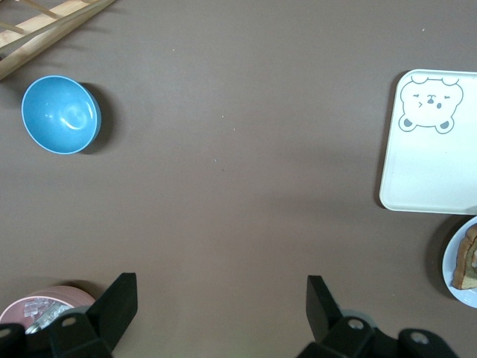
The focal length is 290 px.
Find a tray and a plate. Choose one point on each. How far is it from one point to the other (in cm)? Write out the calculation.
Tray: pixel (429, 171), depth ≈ 56.4 cm
Plate: pixel (460, 296), depth ≈ 59.2 cm
Difference across the image ≈ 27.0 cm
Depth difference = 59.2 − 56.4 = 2.8 cm
Total distance = √(difference across the image² + depth difference²) = √(27.0² + 2.8²) = 27.1 cm
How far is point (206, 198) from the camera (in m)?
0.586
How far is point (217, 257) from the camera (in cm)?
61.2
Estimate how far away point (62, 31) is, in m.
0.512
